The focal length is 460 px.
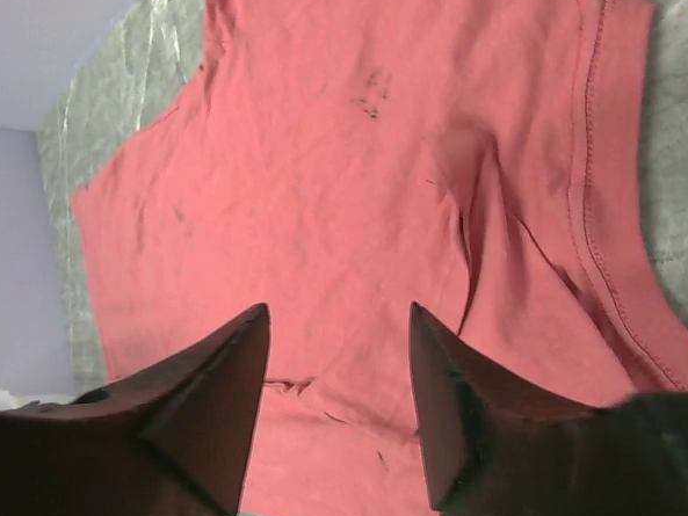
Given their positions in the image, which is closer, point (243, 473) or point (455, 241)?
point (243, 473)

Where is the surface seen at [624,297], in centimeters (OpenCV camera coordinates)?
(11.8, 1.7, 18.7)

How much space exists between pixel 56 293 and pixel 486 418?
82.6cm

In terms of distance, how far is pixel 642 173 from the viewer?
0.593 feet

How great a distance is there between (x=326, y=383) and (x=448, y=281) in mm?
124

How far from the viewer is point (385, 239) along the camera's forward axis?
0.270 metres

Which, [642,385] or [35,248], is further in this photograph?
[35,248]

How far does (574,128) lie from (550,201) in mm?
33

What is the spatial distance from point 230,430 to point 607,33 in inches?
8.03

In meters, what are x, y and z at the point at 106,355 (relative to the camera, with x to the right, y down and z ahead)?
(-0.312, 0.128, 0.601)

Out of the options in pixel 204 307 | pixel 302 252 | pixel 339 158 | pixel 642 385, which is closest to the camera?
pixel 642 385

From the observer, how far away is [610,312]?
19.1cm

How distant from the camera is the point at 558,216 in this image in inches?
8.00

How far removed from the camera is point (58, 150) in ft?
2.146

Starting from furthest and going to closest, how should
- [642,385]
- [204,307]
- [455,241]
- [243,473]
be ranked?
[204,307] > [455,241] > [642,385] > [243,473]

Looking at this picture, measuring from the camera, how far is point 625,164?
183 millimetres

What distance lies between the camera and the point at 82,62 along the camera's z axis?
1.822ft

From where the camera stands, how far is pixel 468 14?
0.223 meters

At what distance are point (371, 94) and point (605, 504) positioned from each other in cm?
25.7

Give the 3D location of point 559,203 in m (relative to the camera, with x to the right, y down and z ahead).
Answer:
(0.097, -0.024, 0.202)

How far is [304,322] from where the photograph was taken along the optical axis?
12.84 inches

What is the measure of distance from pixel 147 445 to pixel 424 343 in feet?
0.229

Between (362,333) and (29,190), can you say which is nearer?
(362,333)
